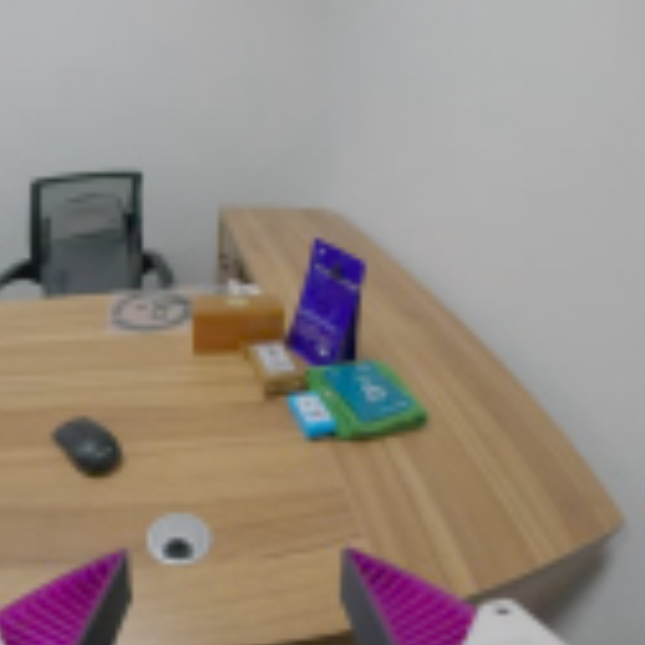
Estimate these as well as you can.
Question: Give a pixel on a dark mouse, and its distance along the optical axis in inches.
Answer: 88,449, 18.0 in

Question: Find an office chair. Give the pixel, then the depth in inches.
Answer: 83,231, 51.9 in

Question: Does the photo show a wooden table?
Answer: yep

